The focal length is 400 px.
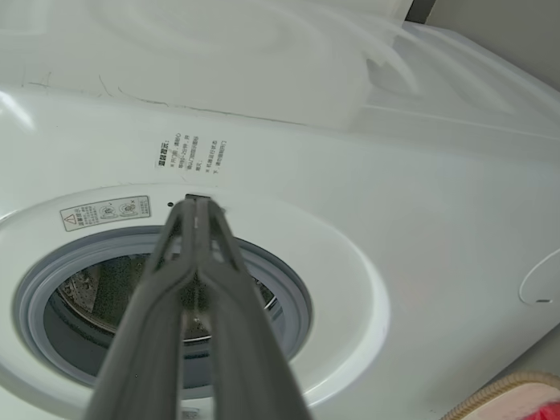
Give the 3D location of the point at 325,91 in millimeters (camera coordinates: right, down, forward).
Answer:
(39, -106, 364)

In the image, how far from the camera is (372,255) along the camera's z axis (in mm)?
398

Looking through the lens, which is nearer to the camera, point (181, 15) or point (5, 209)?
point (5, 209)

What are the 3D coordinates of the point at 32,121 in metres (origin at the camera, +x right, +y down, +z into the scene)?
(-0.171, -0.062, 0.247)

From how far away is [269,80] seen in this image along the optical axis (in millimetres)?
349

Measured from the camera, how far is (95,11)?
0.384 metres

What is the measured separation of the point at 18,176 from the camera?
27.2 cm

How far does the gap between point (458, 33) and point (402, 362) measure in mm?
614

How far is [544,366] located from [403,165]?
41.4 cm

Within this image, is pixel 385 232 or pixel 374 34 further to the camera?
pixel 374 34

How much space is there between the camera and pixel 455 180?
357 millimetres

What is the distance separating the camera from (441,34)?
0.779 meters

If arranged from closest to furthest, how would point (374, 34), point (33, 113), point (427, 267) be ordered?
point (33, 113)
point (427, 267)
point (374, 34)

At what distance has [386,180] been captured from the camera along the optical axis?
343mm

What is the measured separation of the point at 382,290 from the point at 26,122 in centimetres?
37.0

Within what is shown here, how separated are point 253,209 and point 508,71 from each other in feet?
1.575

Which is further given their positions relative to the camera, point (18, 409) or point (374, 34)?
point (374, 34)

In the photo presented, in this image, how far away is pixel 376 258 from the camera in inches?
15.83

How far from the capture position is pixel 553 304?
1.686 ft

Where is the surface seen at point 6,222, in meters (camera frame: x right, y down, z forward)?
(-0.239, 0.013, 0.311)

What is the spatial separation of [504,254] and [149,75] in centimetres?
37.2

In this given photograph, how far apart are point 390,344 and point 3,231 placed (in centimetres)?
44.4

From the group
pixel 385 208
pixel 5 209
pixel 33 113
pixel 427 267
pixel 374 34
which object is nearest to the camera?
pixel 33 113
